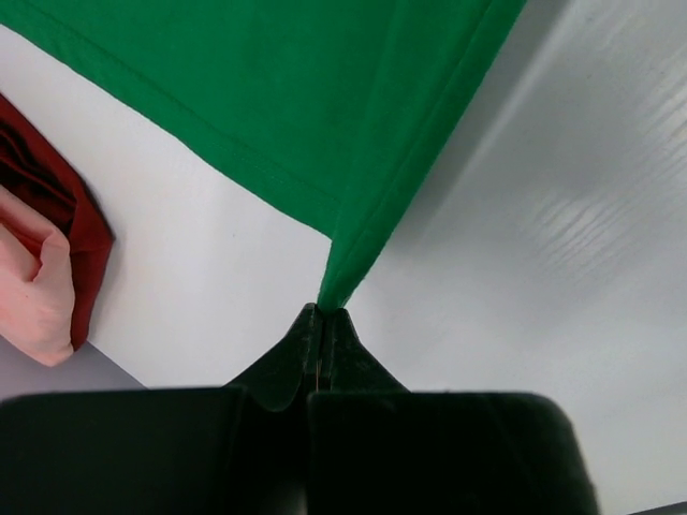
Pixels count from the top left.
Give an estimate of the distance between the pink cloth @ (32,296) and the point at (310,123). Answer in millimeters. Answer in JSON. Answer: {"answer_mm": 222}
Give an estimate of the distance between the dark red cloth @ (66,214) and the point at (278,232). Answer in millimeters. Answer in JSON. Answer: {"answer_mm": 165}
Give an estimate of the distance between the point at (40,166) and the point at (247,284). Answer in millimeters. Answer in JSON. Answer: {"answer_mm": 164}
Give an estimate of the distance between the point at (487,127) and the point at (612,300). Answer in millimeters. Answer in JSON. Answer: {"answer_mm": 79}
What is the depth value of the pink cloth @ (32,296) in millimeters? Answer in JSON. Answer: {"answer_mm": 265}
